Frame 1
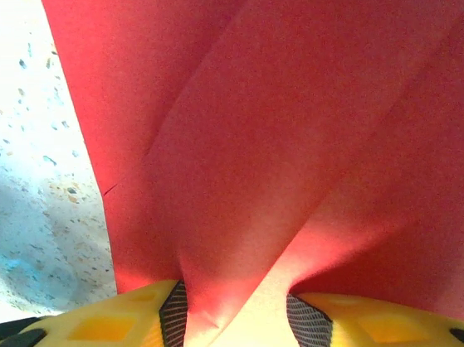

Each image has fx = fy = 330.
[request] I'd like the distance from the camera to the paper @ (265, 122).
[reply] ~6.2 cm.
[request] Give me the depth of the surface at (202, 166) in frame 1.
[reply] ~7.3 cm.
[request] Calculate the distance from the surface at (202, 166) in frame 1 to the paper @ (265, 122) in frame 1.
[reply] ~1.9 cm.
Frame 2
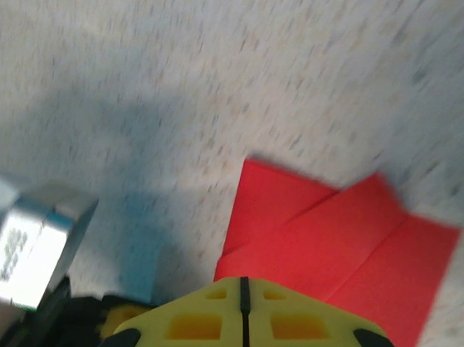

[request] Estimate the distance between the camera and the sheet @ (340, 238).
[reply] ~13.5 cm.
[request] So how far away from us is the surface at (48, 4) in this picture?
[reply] ~29.8 cm.
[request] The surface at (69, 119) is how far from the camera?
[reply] ~27.4 cm.
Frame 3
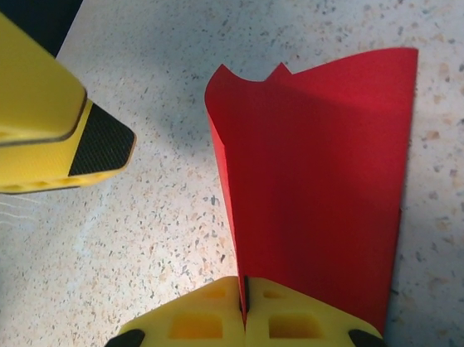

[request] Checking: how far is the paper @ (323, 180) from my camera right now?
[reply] ~11.7 cm.
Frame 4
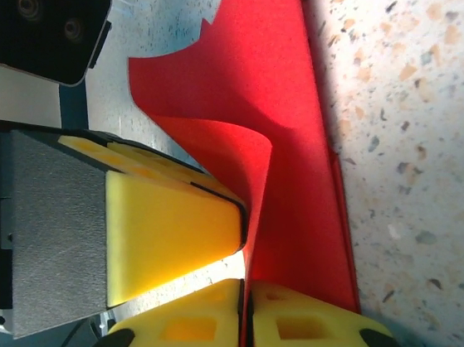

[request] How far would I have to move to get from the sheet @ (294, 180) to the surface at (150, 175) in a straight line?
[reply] ~3.9 cm.
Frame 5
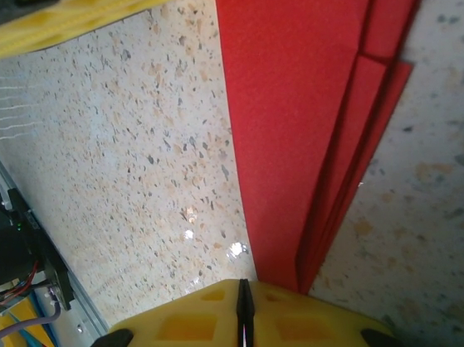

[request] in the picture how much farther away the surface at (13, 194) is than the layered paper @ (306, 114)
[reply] ~38.8 cm.
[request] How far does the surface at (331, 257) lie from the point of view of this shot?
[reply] ~6.9 cm.
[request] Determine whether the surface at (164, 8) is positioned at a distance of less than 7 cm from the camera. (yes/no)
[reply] No.
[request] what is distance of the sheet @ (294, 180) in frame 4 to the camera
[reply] ~8.5 cm.
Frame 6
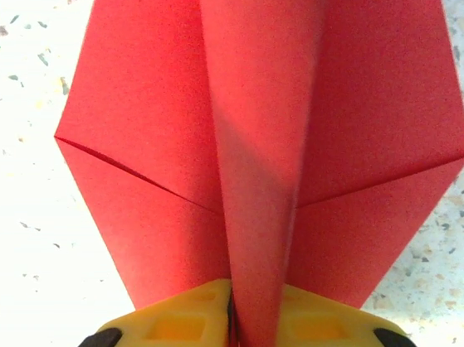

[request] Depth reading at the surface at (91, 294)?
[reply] ~10.0 cm.
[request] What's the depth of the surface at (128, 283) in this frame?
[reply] ~9.6 cm.
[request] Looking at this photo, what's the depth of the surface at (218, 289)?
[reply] ~8.1 cm.
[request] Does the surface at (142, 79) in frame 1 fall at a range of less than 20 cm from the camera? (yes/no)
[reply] Yes.
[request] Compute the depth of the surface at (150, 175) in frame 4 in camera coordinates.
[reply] ~9.1 cm.
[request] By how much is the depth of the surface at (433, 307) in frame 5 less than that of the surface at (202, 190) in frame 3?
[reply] 11.3 cm.
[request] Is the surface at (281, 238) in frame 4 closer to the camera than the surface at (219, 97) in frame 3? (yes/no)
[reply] Yes.
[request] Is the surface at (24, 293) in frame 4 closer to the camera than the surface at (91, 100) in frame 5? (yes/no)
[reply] Yes.
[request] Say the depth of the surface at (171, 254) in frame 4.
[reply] ~8.6 cm.
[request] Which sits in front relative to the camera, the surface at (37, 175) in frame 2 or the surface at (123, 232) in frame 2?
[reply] The surface at (123, 232) in frame 2.
